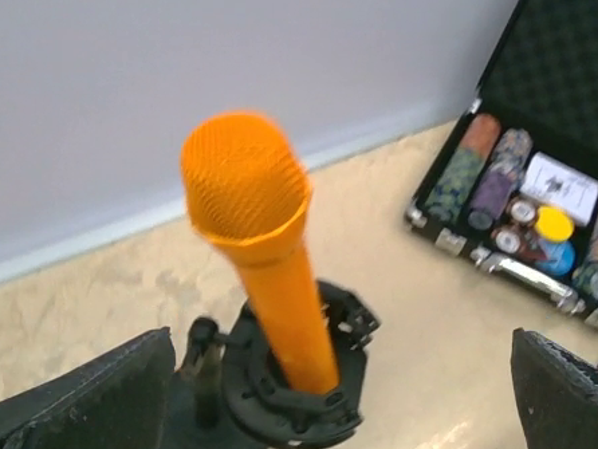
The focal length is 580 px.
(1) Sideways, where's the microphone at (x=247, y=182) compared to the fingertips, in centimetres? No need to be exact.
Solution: 4 centimetres left
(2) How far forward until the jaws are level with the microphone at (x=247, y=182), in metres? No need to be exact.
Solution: 0.07 metres
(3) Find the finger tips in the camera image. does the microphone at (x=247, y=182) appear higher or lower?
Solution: higher
